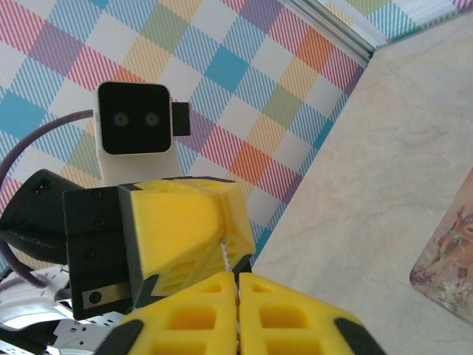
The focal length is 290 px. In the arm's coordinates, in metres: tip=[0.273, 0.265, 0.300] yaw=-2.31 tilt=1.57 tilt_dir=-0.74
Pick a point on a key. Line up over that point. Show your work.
Key: at (223, 254)
Going straight down, the gripper lands: right of the picture
Gap right in the picture ≈ -0.003 m
Gap up in the picture ≈ 0.016 m
Picture right, in the arm's axes = (cos(yaw), sin(yaw)) = (cos(-2.31), sin(-2.31)) = (-0.674, -0.739)
Picture up, in the arm's axes = (-sin(yaw), cos(yaw)) = (0.739, -0.674)
Move = gap right · picture right + gap up · picture up = -0.003 · (-0.674, -0.739) + 0.016 · (0.739, -0.674) = (0.014, -0.009) m
New position = tip + move = (0.273, 0.265) + (0.014, -0.009) = (0.287, 0.256) m
Distance to move = √(0.014² + (-0.009)²) = 0.017 m
Lined up before the move (within 0.02 m)? 0.017 < 0.02, so yes
